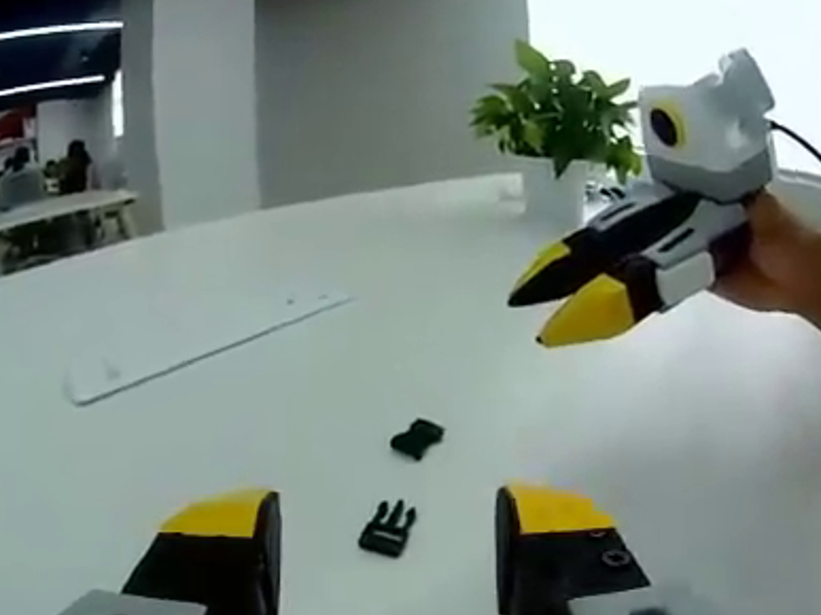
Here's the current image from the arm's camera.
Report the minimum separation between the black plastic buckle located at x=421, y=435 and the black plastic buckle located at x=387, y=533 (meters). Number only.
0.041

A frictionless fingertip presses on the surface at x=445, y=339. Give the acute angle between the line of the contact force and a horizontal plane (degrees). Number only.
90

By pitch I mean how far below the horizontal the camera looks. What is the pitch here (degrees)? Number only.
22

